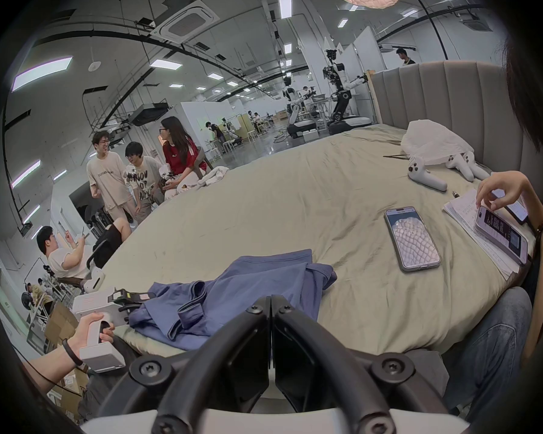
Pixel (125, 223) — depth? Report lengths in inches. Roughly is fine.
About 47 in from the camera.

Pixel (330, 216) — depth? Report lengths in inches. Roughly is fine.
About 15 in from the camera.

Pixel (326, 312) — depth? Report lengths in inches. Roughly is fine.
About 8 in from the camera.

Pixel (291, 192) — depth? Report lengths in inches. Roughly is fine.
About 21 in from the camera.

Pixel (172, 191) — depth? Report lengths in inches. Roughly is fine.
About 56 in from the camera.

